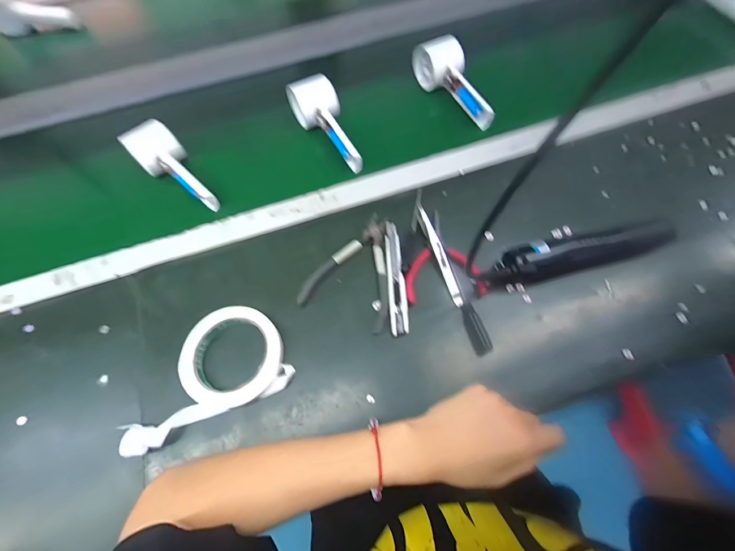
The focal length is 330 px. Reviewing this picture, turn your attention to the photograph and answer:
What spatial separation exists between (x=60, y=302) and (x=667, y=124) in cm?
83.0

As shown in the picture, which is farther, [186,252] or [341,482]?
[186,252]

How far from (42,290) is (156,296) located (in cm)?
14.4

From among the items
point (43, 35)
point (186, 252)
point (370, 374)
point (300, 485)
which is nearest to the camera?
point (300, 485)

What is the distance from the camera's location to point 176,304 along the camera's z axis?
391 mm

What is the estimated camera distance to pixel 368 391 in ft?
1.13

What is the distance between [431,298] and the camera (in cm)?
37.7

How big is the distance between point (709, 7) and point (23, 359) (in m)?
1.21

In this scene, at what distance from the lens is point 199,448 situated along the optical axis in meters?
0.33

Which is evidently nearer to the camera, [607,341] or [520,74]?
[607,341]

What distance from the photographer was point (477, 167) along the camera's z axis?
17.31 inches

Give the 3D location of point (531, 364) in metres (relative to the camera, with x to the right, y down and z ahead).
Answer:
(0.184, 0.099, 0.366)

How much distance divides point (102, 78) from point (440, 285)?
88.1 centimetres

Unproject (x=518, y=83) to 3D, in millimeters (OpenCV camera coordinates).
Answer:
(350, -446, 758)

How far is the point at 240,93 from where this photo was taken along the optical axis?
33.39 inches

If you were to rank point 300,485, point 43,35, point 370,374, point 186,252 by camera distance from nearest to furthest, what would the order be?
1. point 300,485
2. point 370,374
3. point 186,252
4. point 43,35

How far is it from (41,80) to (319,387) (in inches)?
37.53

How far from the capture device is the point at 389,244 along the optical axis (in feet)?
1.33

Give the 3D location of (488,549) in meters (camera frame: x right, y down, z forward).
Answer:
(0.111, 0.251, 0.299)

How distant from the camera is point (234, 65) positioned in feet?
2.71

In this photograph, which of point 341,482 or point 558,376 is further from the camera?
point 558,376

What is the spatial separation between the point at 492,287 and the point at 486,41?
2.287ft

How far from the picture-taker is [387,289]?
38.1cm
